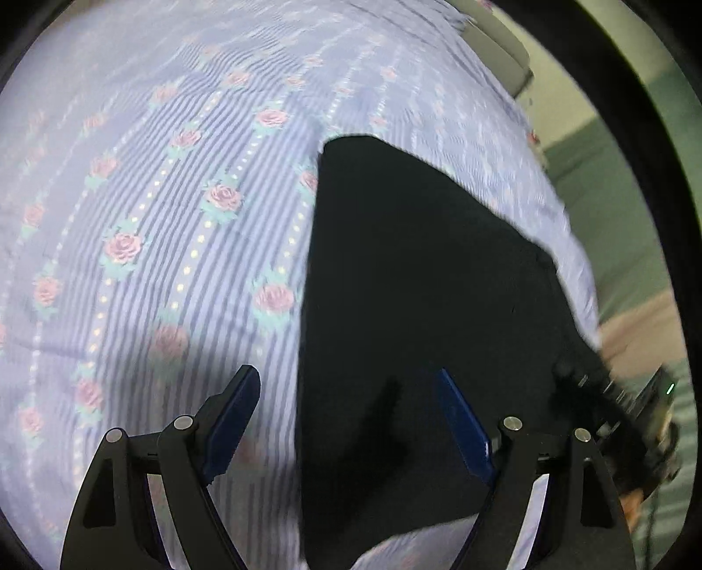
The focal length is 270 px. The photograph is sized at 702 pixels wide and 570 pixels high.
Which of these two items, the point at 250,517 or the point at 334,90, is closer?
the point at 250,517

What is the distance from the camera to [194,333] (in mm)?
138

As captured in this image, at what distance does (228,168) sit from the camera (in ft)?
0.59

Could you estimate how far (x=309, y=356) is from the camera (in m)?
0.16

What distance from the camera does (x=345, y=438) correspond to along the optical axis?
14.3 cm

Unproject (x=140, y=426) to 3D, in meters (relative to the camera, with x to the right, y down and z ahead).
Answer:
(-0.120, 0.074, 0.108)

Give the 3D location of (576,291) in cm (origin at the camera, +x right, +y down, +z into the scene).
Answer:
(54.7, -1.3, 49.2)

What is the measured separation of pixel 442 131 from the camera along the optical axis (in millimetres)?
377

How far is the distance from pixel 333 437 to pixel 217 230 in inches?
5.90

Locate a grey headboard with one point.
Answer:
(505, 48)

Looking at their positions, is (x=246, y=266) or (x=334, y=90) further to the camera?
(x=334, y=90)

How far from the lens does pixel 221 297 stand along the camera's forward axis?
0.498 ft

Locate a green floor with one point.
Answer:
[632, 228]

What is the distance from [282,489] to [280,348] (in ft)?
0.29

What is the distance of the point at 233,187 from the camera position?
17.7cm

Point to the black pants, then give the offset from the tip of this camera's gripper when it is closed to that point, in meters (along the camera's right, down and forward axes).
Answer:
[417, 307], offset (0.049, -0.027, 0.062)

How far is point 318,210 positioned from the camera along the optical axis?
0.20 meters

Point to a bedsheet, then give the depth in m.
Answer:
(184,211), 0.155 m

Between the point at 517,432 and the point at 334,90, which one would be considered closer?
the point at 517,432

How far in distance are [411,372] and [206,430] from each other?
0.444 ft

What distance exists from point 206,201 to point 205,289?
0.07 meters
